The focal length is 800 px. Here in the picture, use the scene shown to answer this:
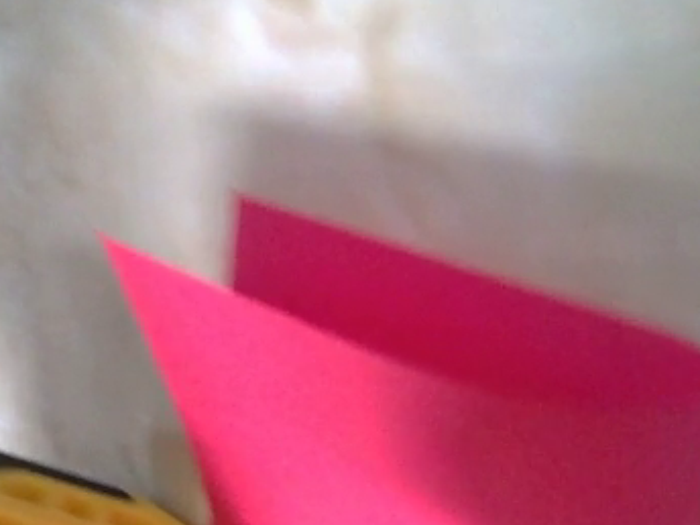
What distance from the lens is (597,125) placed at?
10.2 cm

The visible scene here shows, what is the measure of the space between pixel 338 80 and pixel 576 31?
4.0cm

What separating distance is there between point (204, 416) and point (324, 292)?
0.127 ft

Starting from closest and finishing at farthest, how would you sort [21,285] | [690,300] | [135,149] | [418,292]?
[690,300] → [418,292] → [135,149] → [21,285]

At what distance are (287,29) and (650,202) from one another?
67mm

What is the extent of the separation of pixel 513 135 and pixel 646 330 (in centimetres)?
3.0

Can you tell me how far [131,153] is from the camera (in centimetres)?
17.4

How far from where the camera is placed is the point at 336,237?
13.3cm

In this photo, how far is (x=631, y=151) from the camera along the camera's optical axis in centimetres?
9.9

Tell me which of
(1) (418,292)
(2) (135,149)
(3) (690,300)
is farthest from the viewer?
(2) (135,149)

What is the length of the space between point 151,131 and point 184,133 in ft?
0.039

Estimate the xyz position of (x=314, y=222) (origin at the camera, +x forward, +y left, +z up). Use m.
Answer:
(0.136, 0.006, 0.006)

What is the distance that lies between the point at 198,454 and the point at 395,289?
65 millimetres

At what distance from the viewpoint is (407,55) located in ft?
0.395

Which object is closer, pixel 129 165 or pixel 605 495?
pixel 605 495

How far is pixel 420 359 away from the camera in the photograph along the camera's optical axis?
12.3cm

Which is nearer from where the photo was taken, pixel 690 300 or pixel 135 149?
pixel 690 300

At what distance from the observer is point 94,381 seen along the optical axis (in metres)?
0.198

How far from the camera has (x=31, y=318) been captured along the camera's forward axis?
0.722 ft

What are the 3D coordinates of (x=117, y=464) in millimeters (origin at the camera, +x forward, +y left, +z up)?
(194, 59, -51)

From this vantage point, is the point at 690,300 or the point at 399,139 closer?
the point at 690,300

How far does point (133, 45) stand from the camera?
0.555 ft

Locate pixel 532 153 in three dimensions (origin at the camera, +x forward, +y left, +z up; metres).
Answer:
(0.108, -0.023, 0.014)
